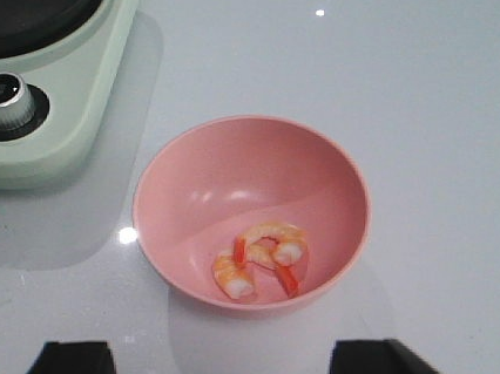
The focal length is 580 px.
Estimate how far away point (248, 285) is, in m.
0.349
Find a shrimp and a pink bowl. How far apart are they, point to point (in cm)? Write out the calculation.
Shrimp: at (234, 280), depth ≈ 35.1 cm
Pink bowl: at (234, 172), depth ≈ 37.4 cm
Offset across the image ≈ 6.8 cm
Depth offset = 37.4 - 35.1 = 2.3 cm
Straight-line distance = sqrt(offset across the image^2 + depth offset^2) = sqrt(6.8^2 + 2.3^2) = 7.2 cm
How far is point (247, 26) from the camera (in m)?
0.502
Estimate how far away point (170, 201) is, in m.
0.354
